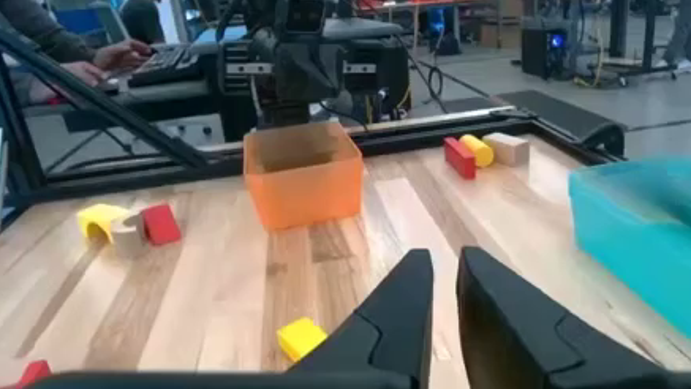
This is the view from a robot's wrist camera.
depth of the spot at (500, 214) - 53.6 centimetres
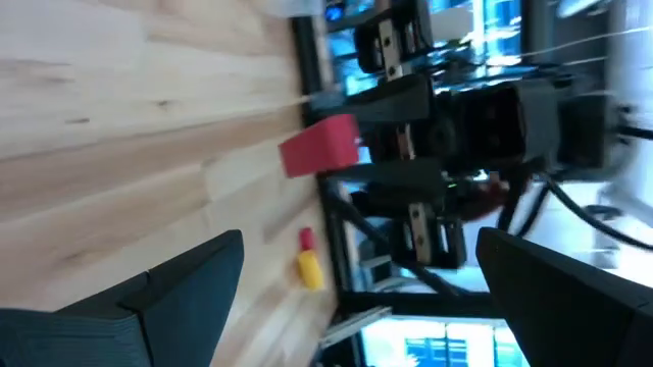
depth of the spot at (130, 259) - 24.9 centimetres
